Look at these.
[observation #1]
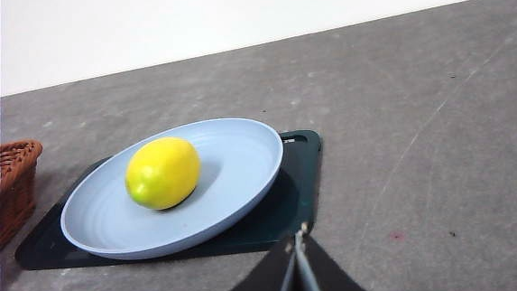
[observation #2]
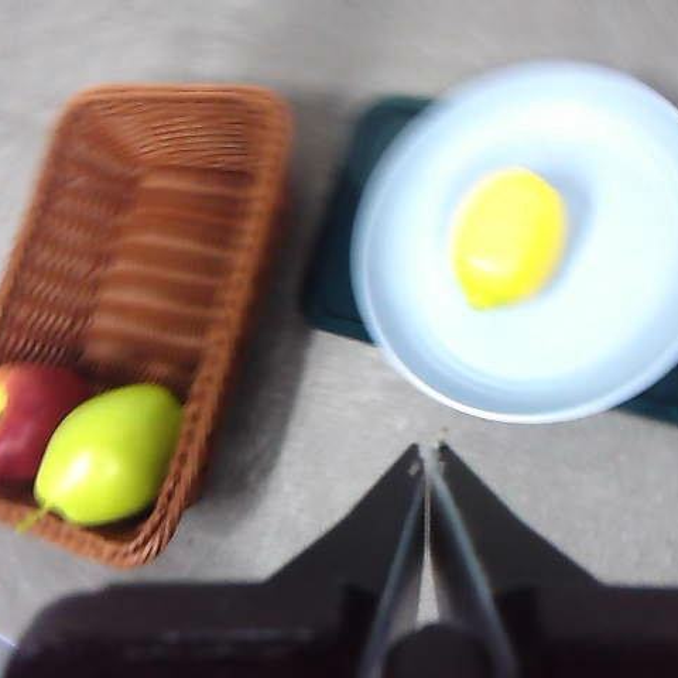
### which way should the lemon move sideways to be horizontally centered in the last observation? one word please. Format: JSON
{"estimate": "left"}

